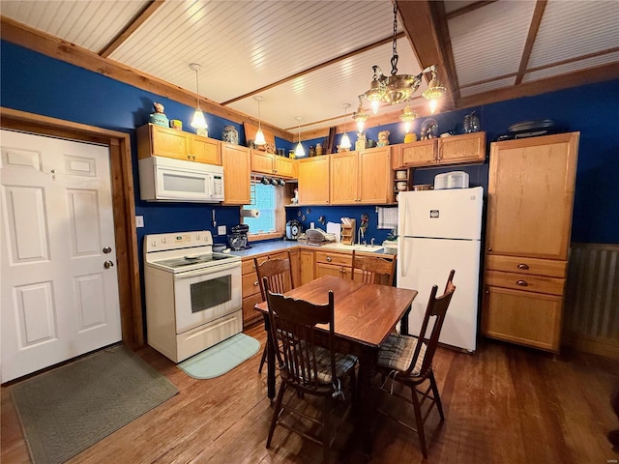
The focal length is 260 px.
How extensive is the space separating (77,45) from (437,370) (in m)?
4.02

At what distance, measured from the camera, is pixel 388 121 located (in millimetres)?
3512

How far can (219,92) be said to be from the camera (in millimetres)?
2811

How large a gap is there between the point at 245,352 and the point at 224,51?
2669 millimetres

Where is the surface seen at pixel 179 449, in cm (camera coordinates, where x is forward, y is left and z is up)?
(151, 77, -128)

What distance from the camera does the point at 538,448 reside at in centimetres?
150

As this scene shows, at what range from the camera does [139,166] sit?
2564 millimetres

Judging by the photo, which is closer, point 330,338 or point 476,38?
point 330,338

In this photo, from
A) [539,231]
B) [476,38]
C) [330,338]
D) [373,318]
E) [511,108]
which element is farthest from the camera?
[511,108]

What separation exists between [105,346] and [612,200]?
5.01 metres

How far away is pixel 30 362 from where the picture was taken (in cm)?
211

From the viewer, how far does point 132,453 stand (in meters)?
1.47

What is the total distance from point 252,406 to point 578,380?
8.54 ft

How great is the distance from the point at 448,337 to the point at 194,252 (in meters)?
2.87

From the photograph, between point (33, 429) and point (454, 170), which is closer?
point (33, 429)

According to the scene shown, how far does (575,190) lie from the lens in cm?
250

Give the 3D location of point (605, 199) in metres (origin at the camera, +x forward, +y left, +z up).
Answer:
(2.39, -2.77, 0.30)

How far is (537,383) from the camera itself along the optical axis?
6.71 ft

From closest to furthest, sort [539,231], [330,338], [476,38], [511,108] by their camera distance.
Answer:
[330,338] → [476,38] → [539,231] → [511,108]

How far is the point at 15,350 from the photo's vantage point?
6.69ft

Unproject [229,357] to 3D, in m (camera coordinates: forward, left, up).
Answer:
(2.42, 0.75, -1.18)

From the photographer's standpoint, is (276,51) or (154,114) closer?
(276,51)

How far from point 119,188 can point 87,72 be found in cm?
100
